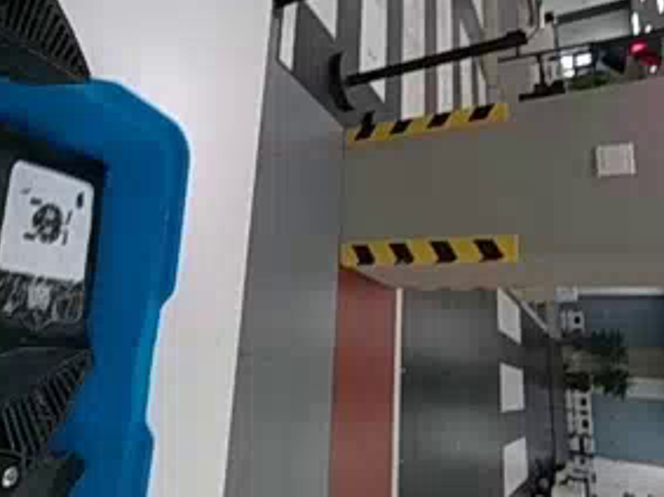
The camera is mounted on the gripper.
Can you confirm whether the white label at (43, 249) is narrower than 0.08 metres? -> yes
So if the white label at (43, 249) were to go to where the black packet at (22, 289) is, what's that move in the camera's left/right, up/down and forward/back? -> left 0.005 metres / down 0.022 metres / back 0.017 metres
